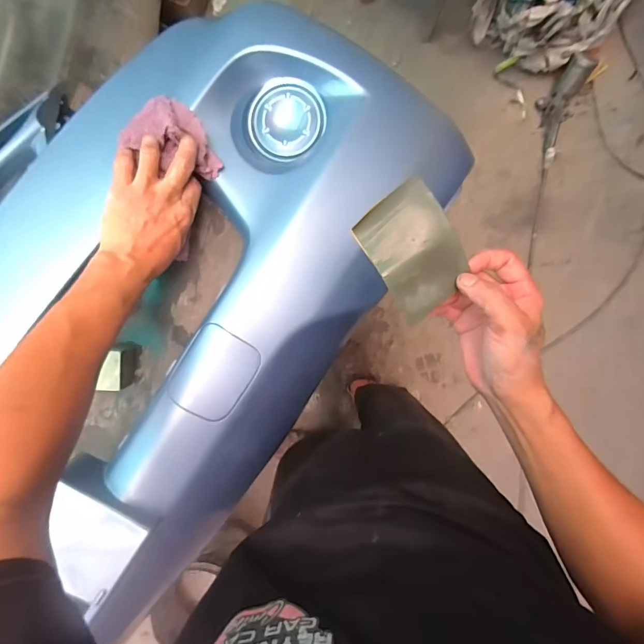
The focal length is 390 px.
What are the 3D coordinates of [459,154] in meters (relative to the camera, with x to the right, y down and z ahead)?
(0.190, -0.232, 0.547)

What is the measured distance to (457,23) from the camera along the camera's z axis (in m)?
1.143

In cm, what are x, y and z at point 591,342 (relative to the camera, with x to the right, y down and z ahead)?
(90.1, 7.0, 132.0)

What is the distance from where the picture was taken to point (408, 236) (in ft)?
1.047

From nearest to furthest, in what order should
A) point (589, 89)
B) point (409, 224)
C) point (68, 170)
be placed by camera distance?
1. point (409, 224)
2. point (68, 170)
3. point (589, 89)

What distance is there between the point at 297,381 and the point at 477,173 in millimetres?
1016

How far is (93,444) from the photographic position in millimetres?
514

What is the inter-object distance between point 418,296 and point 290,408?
28.0 centimetres

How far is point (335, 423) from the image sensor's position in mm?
1354

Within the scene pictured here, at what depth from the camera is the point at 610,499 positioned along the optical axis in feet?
1.095

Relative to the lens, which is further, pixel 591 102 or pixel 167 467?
pixel 591 102

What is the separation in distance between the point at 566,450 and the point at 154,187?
470 mm

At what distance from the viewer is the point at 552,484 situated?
0.347 m

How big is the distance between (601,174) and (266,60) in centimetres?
120.7

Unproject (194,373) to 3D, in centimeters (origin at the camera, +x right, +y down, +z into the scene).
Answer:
(-13.8, 5.6, 43.0)

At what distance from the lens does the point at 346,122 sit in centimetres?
47.7

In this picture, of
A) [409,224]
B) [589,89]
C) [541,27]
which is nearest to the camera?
[409,224]

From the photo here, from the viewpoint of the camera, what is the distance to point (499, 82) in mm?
1208

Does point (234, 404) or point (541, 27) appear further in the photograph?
point (541, 27)

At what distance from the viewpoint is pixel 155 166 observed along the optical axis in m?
0.416

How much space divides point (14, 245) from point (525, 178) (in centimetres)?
133.1

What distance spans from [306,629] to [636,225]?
58.67 inches

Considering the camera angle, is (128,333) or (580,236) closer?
(128,333)
